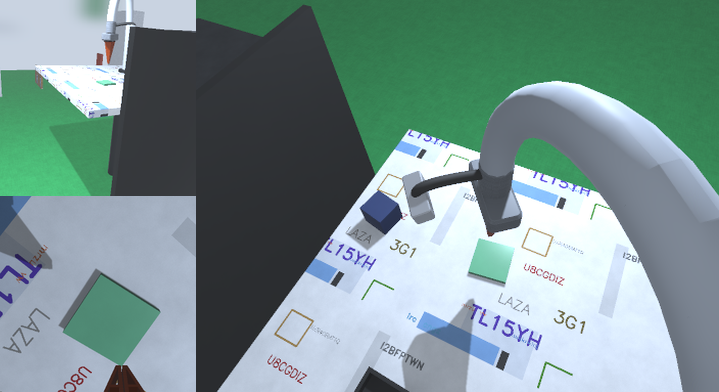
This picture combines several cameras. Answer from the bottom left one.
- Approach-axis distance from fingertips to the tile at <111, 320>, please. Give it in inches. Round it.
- The tile at <111, 320>: 4 in.
